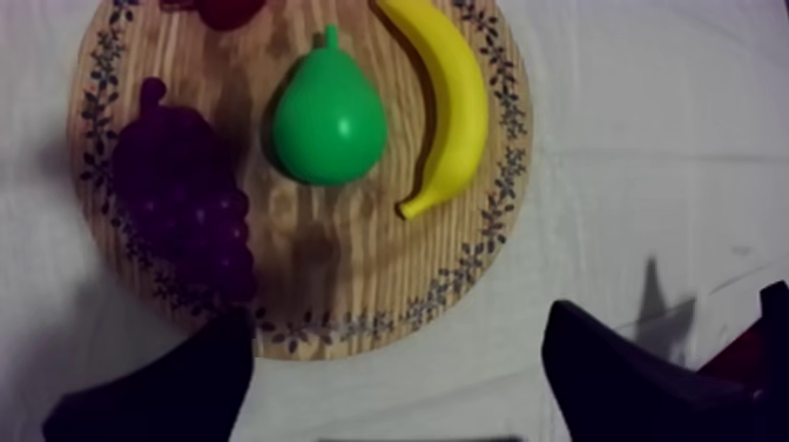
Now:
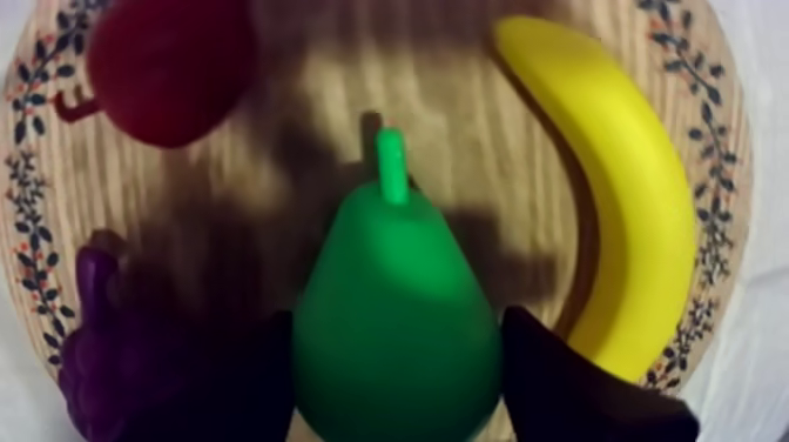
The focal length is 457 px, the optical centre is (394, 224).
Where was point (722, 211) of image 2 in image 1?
[511, 93]
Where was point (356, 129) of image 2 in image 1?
[308, 40]
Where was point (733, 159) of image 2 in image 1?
[511, 65]
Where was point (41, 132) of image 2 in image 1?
[130, 19]
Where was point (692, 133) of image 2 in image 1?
[482, 50]
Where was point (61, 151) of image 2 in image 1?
[141, 31]
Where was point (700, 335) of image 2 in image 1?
[518, 173]
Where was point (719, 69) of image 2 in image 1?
[494, 19]
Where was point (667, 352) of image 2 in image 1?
[497, 182]
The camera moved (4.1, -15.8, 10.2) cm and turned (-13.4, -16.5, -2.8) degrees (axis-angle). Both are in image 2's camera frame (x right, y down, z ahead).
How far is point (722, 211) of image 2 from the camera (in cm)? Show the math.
Same point in image 1: (511, 93)
Lens distortion: too large to triangulate
Depth ≈ 15.8 cm
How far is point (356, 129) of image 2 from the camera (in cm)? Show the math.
Same point in image 1: (308, 40)
Lens distortion: too large to triangulate
Depth ≈ 15.1 cm
